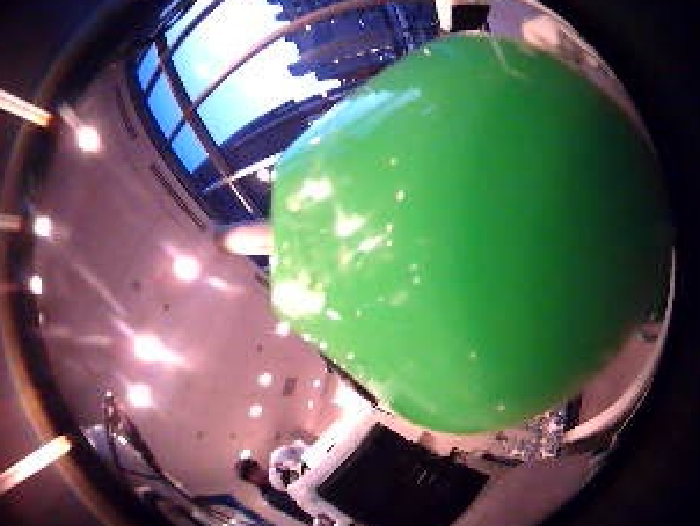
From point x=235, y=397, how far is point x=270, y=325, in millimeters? 1947mm
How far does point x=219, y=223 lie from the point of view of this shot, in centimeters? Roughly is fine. 293cm
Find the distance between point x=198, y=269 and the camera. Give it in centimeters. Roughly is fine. 255cm
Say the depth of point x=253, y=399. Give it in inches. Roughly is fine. 127in
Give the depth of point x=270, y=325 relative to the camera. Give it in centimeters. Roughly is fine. 413cm
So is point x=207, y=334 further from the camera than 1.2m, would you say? yes
